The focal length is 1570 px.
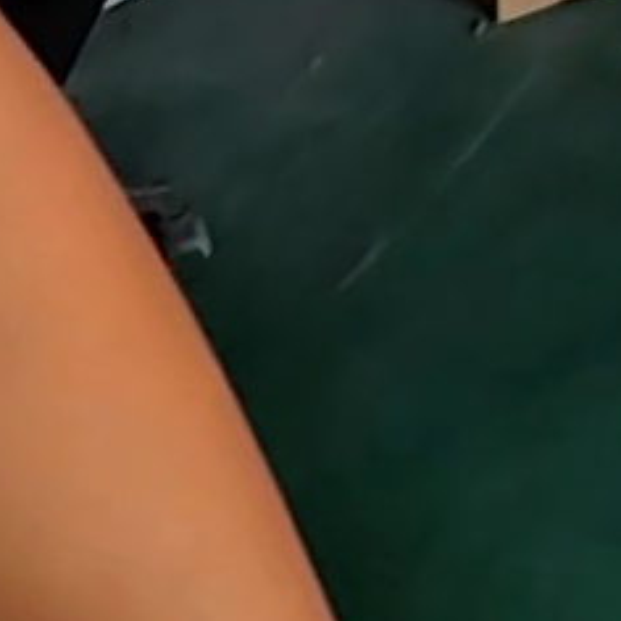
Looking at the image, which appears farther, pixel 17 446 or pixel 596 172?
pixel 596 172

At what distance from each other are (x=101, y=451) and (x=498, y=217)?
1.355m

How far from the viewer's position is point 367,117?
169.4 centimetres

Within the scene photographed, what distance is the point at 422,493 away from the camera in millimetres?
1437

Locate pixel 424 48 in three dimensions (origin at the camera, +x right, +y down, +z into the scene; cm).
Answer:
(12.9, -29.7, 176.1)

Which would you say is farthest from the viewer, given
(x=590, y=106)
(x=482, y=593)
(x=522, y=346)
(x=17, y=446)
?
(x=590, y=106)

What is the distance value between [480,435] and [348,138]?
1.234 ft

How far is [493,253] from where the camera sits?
1.592 meters

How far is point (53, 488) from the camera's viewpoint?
290 mm

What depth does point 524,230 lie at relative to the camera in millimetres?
1611

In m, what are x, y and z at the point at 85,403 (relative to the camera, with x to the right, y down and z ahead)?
(-0.041, 0.017, 0.294)

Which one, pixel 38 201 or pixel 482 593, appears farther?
pixel 482 593

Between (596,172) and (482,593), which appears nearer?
(482,593)

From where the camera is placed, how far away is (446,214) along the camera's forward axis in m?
1.611

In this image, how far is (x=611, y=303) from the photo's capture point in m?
1.583

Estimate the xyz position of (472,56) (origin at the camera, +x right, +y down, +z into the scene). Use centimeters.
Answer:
(18.1, -28.5, 174.0)

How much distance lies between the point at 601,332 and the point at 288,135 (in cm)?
39.5

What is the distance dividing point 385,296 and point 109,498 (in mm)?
1260

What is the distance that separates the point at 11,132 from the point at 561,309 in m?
1.305

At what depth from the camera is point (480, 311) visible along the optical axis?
154.7cm

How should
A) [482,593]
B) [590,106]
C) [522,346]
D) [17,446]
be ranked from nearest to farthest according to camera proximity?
1. [17,446]
2. [482,593]
3. [522,346]
4. [590,106]

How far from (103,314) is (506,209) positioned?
4.430ft

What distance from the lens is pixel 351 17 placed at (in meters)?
1.817
